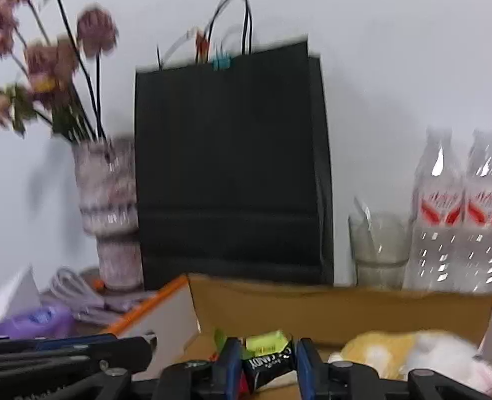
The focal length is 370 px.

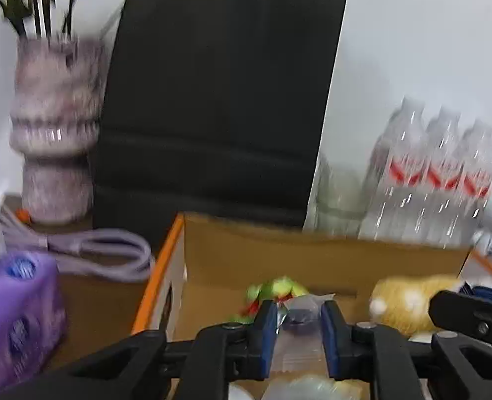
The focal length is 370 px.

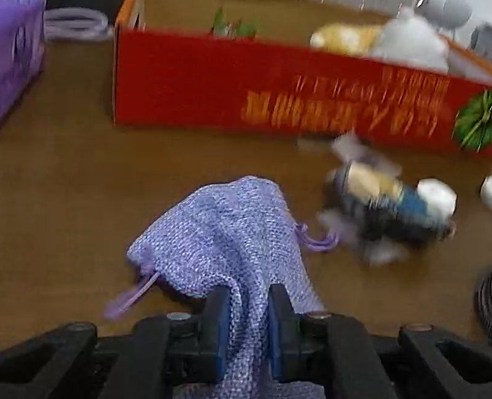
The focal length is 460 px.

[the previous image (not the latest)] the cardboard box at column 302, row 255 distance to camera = 0.361 m.
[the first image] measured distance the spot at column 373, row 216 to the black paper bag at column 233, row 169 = 0.202 m.
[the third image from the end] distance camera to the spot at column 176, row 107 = 0.471 m.
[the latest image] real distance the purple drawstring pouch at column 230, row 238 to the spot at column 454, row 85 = 0.236 m.
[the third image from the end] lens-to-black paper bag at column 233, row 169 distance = 0.448 m.
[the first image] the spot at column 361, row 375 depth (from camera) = 0.084 m.
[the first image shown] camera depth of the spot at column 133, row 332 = 0.311 m.
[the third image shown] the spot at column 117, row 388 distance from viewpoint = 0.070 m.
